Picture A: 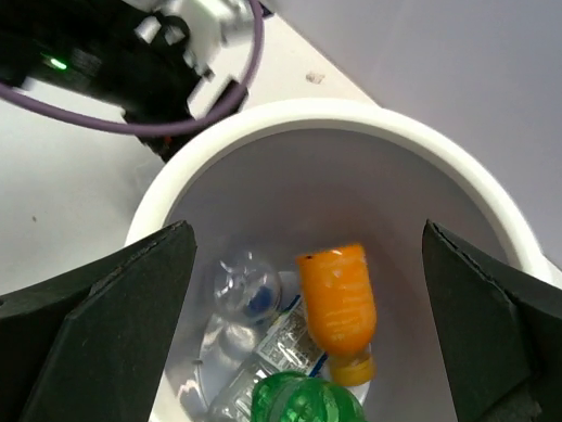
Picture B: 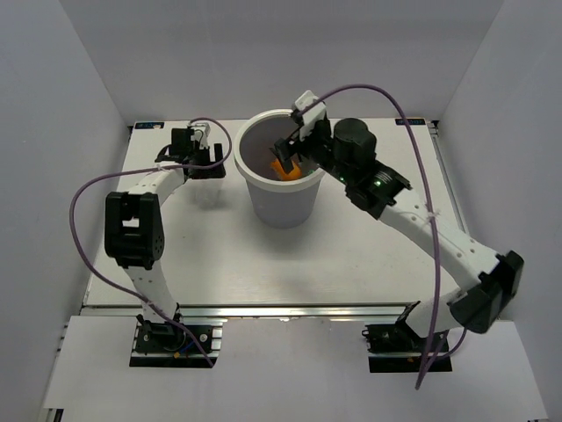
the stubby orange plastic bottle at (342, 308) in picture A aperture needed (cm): 6.0
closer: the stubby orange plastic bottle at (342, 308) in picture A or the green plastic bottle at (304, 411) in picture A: green plastic bottle
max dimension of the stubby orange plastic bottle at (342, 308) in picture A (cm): 11.7
